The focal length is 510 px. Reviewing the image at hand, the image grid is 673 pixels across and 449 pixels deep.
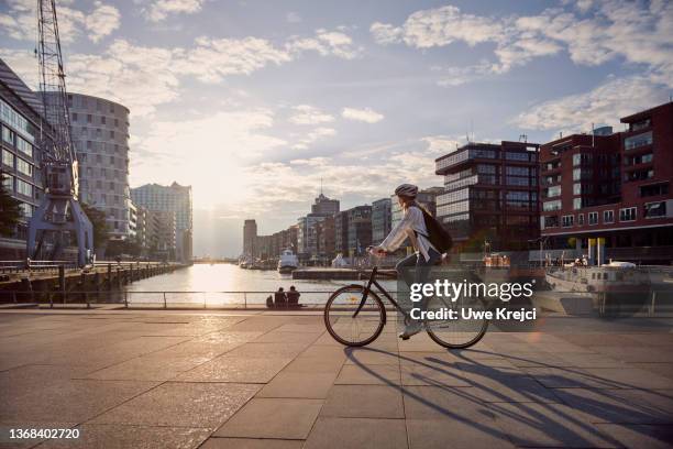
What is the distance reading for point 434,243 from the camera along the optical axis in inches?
312

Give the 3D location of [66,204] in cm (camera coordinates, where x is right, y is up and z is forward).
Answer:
(-3805, 287, 7169)

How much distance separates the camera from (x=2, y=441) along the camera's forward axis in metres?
4.06

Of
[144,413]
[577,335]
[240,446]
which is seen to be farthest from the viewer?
[577,335]

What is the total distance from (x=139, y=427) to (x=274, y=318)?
826 cm

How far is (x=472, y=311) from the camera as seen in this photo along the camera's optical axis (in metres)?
7.81

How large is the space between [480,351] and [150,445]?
17.7ft

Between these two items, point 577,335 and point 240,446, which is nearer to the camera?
point 240,446

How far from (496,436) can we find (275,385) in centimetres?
264

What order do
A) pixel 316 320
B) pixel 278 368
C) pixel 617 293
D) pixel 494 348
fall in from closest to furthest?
pixel 278 368 → pixel 494 348 → pixel 316 320 → pixel 617 293

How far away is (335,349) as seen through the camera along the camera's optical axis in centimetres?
823

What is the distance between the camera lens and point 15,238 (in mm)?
77375

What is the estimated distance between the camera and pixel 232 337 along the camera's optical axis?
966 centimetres

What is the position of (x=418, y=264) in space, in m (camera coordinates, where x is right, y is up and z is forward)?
(1.25, -0.61, 7.76)

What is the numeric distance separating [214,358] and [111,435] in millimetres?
3329

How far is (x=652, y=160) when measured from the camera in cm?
7212

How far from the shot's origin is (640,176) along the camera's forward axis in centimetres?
7456

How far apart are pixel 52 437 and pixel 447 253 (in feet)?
18.9

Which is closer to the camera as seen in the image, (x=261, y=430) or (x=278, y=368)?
(x=261, y=430)

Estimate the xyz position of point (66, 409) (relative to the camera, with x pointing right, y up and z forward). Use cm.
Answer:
(-263, -181, 496)

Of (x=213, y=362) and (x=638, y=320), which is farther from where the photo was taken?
(x=638, y=320)

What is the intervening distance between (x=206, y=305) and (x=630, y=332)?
39.3 feet

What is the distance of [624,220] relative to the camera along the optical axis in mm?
75812
